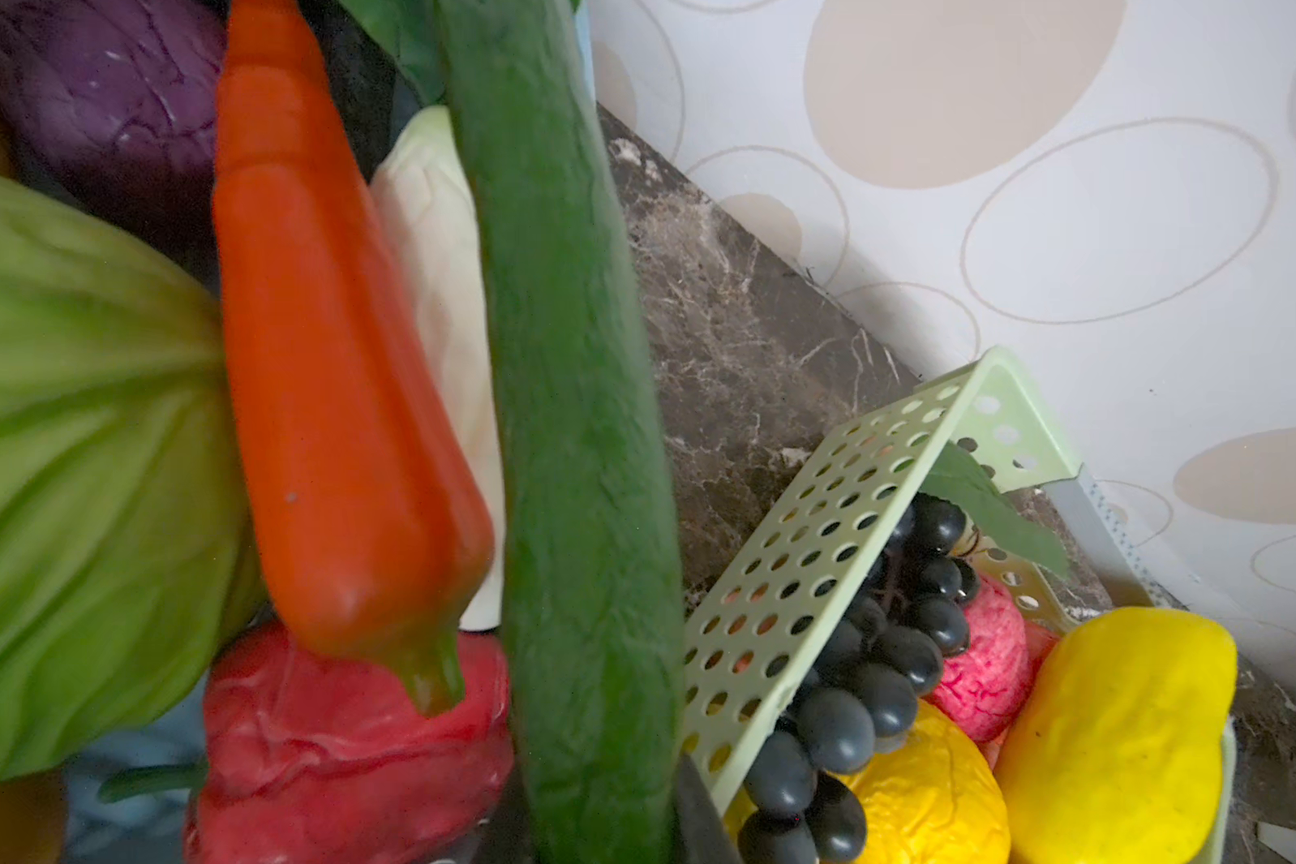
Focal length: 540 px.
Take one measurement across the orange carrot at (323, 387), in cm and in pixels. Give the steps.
Real size ≈ 13.5 cm
Edges: (220, 77), (431, 710)
Size in the image = √((431 − 220)² + (710 − 77)²) = 667 px
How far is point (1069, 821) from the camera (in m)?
0.177
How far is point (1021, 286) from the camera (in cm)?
28.1
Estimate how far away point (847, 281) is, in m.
0.311
